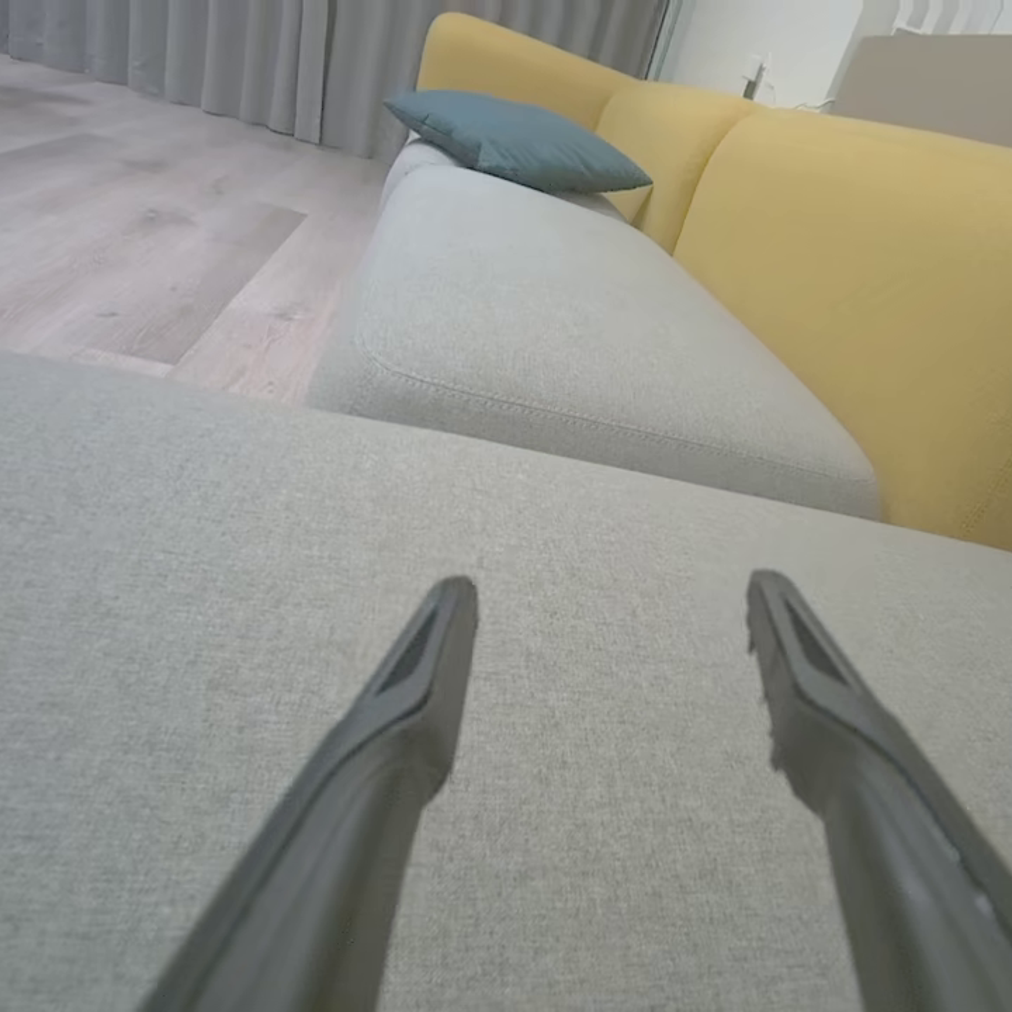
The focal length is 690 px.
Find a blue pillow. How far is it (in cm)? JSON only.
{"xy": [516, 142], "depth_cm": 148.3}
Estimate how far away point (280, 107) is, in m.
3.05
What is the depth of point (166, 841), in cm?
16.4
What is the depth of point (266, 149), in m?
2.72
